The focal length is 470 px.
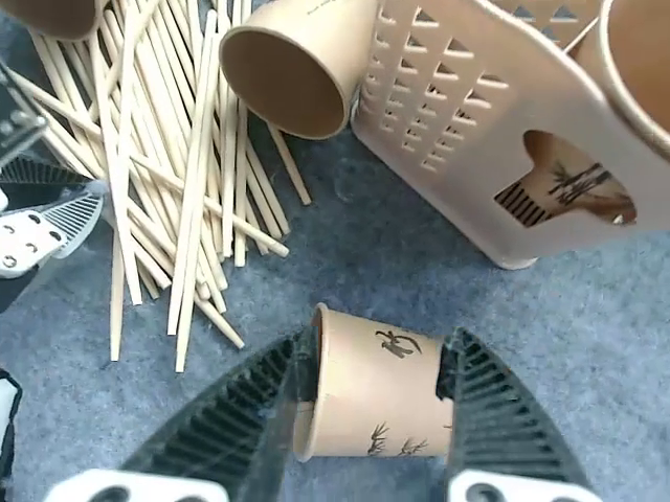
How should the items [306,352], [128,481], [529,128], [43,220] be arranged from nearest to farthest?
[128,481] → [306,352] → [529,128] → [43,220]

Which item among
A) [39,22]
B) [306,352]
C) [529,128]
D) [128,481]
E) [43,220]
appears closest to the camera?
[128,481]

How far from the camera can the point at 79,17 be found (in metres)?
0.253

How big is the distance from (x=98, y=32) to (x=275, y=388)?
0.275 m

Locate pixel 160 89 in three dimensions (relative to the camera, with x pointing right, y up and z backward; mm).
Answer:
(-107, 94, -273)

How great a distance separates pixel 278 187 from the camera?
278 millimetres

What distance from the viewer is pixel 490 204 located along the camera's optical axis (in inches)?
9.21

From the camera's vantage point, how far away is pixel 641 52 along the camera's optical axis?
0.175 metres

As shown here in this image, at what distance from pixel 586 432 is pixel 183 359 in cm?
22.6

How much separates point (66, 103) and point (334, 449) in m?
0.232

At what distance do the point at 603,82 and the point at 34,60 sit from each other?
30.3cm

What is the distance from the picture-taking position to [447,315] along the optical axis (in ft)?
0.898

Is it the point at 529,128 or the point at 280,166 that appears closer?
the point at 529,128

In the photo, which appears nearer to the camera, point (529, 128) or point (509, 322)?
point (529, 128)

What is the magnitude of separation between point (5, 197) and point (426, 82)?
0.181 metres

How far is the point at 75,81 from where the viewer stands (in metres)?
0.276

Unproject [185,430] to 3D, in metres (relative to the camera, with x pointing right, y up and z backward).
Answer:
(-0.030, -0.033, -0.088)

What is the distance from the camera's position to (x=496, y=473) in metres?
0.078

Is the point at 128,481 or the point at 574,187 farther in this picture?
the point at 574,187

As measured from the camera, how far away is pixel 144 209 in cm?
26.6

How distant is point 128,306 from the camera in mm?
261

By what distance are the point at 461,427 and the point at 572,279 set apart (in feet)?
0.737

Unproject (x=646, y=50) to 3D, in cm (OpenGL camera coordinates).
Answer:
(11.1, 7.4, -17.4)
